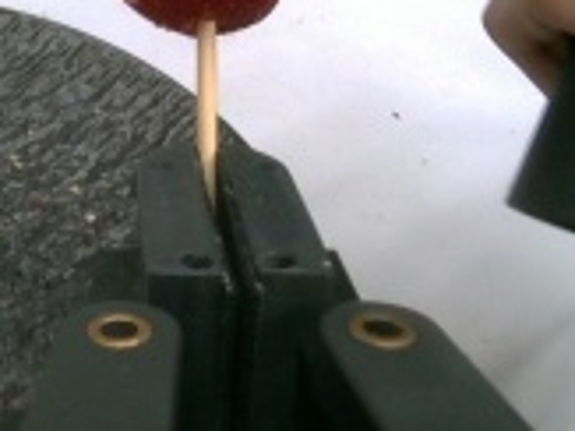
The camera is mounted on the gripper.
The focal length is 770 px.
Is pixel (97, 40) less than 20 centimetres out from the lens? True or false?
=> False
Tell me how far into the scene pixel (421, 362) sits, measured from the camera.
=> 7.2 centimetres
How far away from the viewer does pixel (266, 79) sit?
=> 31.7 centimetres
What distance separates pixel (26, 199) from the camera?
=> 21.2 centimetres
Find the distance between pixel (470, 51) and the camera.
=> 39.8 centimetres
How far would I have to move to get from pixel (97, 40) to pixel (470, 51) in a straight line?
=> 21.2 centimetres
